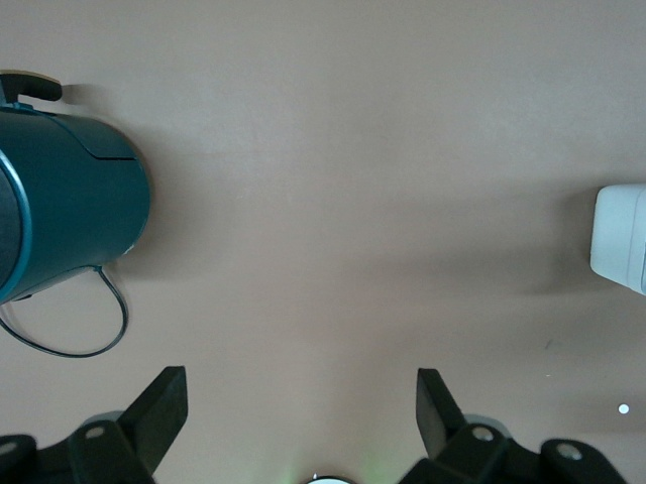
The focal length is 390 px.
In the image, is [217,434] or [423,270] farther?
[217,434]

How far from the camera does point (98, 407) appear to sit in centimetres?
69.1

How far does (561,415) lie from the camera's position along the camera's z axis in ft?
2.24

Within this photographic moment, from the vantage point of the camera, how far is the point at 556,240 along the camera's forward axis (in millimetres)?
620

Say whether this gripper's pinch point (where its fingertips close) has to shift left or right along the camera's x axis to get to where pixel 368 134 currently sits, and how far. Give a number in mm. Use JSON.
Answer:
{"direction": "right", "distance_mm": 75}

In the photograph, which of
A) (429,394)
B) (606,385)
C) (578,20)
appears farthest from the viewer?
(606,385)

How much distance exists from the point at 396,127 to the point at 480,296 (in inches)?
12.05

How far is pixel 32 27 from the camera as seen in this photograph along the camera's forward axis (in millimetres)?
568

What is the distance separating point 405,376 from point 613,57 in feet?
1.91

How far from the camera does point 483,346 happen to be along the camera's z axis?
2.156ft

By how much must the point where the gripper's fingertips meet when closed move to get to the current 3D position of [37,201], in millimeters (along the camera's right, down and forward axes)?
(-270, -106, 213)

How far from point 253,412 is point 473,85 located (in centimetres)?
64.6

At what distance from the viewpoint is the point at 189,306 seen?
25.63 inches

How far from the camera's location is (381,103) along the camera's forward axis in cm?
58.3

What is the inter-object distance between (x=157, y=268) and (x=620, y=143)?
750mm

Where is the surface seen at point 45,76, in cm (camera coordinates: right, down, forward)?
(-42.0, -25.5, 58.1)

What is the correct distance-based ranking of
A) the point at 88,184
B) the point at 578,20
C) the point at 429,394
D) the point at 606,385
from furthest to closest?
the point at 606,385
the point at 578,20
the point at 88,184
the point at 429,394

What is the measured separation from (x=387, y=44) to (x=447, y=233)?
0.30m

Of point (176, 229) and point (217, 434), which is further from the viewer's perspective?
point (217, 434)

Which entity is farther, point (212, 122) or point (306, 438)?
point (306, 438)

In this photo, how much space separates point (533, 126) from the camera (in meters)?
0.59

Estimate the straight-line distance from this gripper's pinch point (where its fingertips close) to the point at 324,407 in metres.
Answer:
0.56

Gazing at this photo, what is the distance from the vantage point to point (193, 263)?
2.087 ft

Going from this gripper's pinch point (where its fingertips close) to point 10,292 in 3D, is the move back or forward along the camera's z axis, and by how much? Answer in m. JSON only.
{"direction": "forward", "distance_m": 0.224}

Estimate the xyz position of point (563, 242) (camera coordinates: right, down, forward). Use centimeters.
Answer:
(38.0, -0.6, 62.1)

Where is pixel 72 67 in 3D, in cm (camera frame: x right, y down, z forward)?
(-37.9, -26.8, 57.8)

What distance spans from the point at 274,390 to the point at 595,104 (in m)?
0.68
